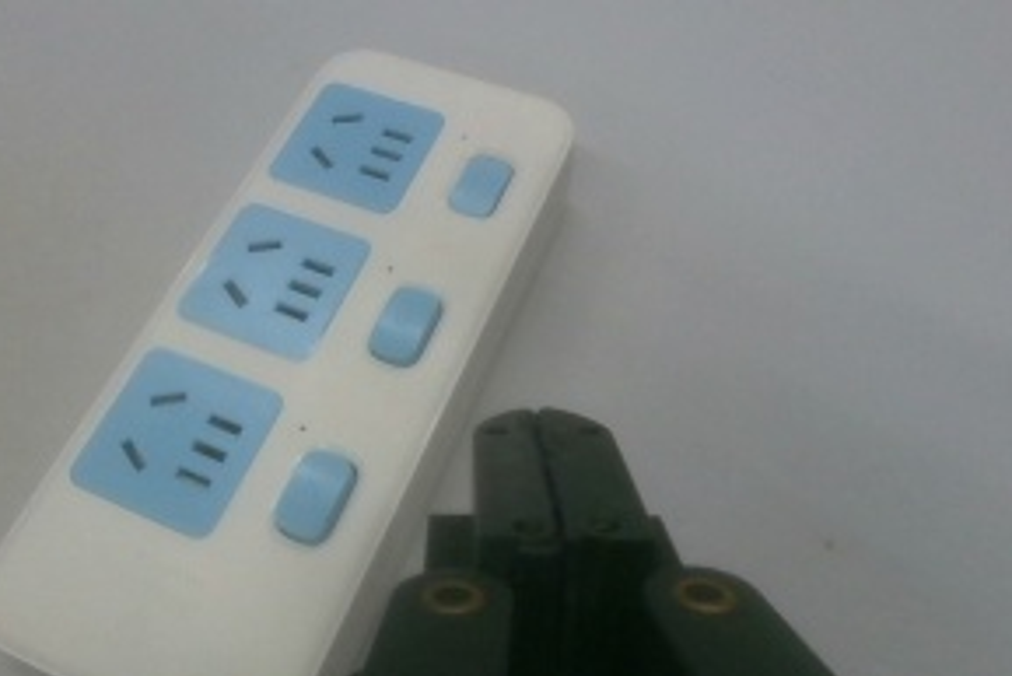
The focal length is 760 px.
> If a horizontal line swept down the image from its top edge, which would it touch first, the strip or the switch?
the strip
> Where would the strip land, bottom or top, once the image is given a quarter-turn counterclockwise?
bottom
> After mirroring the image top-to-bottom, is the switch on the right or left side?
left
> Relative to the switch, is steering to the left a move toward or away from it?
toward
> Is less or more of the strip found on the photo's right half than on its left half?
less
